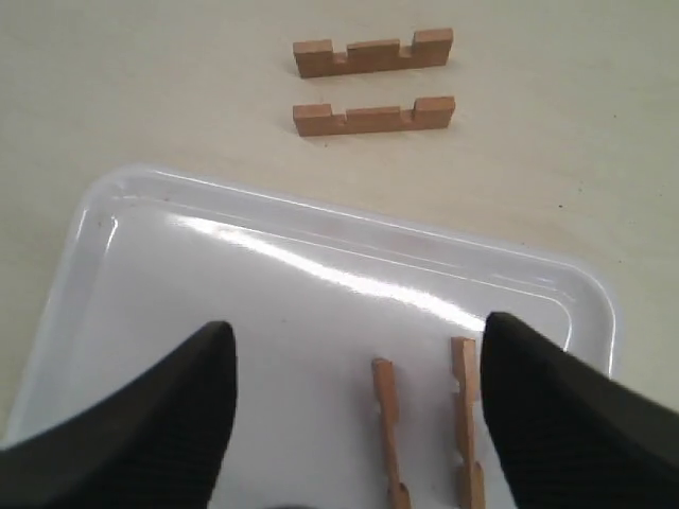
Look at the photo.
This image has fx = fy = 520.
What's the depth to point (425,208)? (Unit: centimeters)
25.9cm
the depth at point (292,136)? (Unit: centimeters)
26.8cm
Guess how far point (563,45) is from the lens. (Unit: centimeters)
27.1cm
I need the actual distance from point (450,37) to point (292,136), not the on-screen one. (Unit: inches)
3.5in
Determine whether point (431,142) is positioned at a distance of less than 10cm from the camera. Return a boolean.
false
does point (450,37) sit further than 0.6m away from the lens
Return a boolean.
false
